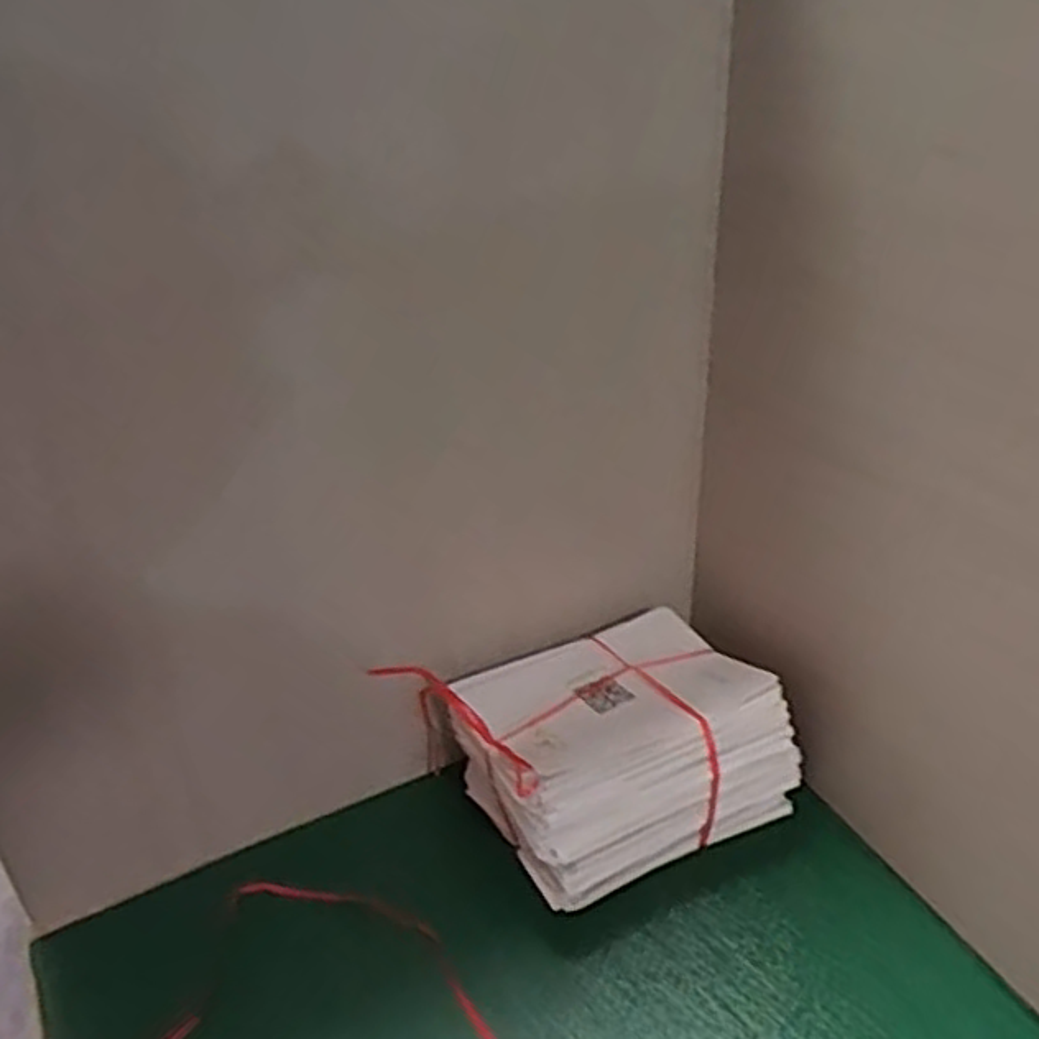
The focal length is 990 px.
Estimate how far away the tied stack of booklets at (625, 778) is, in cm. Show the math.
Opposite edges: (469, 796), (779, 682)
Physical span ≈ 26.0 cm
Span in the image = √((779 − 469)² + (796 − 682)²) = 330 px
Distance = focal length × physical span / span in the image = 990 × 26.0 / 330 = 78.0 cm
